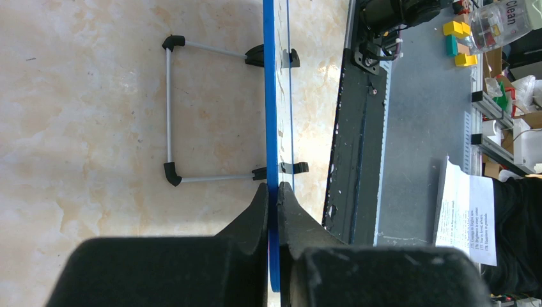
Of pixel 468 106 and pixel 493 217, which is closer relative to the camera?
pixel 493 217

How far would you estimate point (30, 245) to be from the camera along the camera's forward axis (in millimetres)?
218

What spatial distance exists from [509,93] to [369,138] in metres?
0.782

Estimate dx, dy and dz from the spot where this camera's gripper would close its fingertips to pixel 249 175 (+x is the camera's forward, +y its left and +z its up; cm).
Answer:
(18.8, 3.2, -0.7)

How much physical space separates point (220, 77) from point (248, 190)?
140mm

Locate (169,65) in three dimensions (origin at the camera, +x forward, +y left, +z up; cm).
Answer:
(29.2, 11.3, 9.3)

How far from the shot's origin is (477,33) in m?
0.754

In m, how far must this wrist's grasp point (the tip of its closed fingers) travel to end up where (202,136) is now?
0.183

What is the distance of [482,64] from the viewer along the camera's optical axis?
85.6cm

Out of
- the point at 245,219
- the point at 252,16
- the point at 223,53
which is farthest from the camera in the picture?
the point at 252,16

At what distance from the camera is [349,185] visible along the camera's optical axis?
445 millimetres

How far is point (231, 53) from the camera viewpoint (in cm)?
33.5

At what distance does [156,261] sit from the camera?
3.2 cm

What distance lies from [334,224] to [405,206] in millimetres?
196

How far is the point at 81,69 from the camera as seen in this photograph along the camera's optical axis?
0.246 m

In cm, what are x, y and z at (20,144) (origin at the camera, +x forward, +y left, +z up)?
(21.9, 20.4, 0.7)

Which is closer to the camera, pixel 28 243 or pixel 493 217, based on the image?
pixel 28 243

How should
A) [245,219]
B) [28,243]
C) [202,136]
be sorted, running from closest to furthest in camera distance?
1. [245,219]
2. [28,243]
3. [202,136]

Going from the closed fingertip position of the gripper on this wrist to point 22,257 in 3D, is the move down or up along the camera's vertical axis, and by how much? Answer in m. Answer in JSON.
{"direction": "down", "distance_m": 0.062}

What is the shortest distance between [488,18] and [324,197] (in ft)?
2.387

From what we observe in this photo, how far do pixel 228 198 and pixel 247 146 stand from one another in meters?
0.067

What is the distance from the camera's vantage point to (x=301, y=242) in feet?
0.249

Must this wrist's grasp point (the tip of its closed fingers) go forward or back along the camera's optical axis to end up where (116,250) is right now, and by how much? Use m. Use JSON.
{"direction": "back", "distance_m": 0.116}

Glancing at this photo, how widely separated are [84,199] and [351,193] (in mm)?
358

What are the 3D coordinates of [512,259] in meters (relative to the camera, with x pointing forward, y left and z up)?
(0.869, -0.754, -0.339)

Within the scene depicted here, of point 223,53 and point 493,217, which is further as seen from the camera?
point 493,217

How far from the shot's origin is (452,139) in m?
0.680
